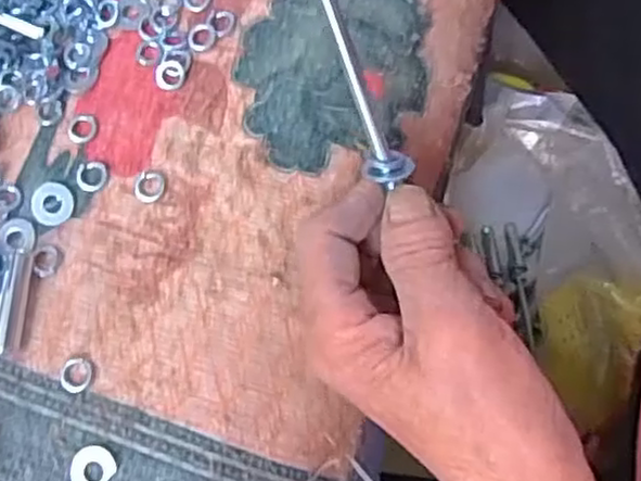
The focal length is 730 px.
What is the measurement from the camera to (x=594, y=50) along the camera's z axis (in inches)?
20.03

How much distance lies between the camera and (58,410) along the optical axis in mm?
279

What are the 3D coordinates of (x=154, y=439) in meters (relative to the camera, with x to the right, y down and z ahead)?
(-0.064, 0.076, 0.278)

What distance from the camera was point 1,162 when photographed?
30.7 centimetres

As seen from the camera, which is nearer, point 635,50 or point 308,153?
point 308,153

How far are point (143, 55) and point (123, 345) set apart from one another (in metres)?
0.13

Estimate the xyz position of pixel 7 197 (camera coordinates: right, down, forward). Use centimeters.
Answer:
(-13.7, -1.8, 29.8)

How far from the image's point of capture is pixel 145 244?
299 mm

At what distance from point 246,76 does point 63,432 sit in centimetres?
16.8

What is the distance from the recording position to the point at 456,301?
24.1cm

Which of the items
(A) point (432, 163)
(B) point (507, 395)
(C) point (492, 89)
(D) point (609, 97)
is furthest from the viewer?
(C) point (492, 89)

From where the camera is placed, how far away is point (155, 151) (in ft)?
1.01

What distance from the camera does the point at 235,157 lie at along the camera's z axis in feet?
1.01

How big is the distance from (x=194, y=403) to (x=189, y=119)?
0.395ft

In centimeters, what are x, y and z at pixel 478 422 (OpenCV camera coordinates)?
(4.5, 5.4, 23.5)

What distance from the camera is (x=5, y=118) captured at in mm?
310

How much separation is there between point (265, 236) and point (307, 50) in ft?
0.28

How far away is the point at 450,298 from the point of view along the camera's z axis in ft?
0.79

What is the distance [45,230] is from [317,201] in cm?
11.7

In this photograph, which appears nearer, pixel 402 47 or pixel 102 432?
pixel 102 432

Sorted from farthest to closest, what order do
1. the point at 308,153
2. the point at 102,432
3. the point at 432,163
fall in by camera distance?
the point at 432,163 → the point at 308,153 → the point at 102,432

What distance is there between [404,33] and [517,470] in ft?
0.61

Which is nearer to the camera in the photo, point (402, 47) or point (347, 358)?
point (347, 358)
